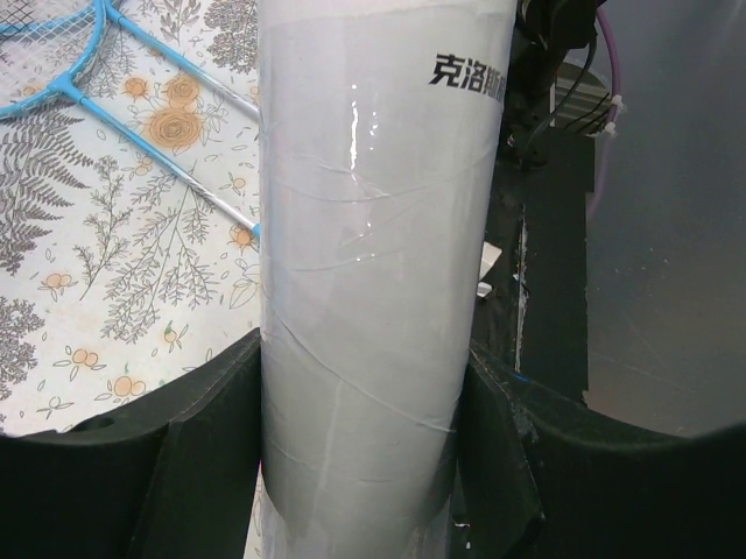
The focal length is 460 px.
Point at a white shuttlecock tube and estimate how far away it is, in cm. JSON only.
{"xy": [381, 90], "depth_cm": 8.2}
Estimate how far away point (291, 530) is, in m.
0.111
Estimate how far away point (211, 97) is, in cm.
39.5
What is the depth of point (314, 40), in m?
0.083
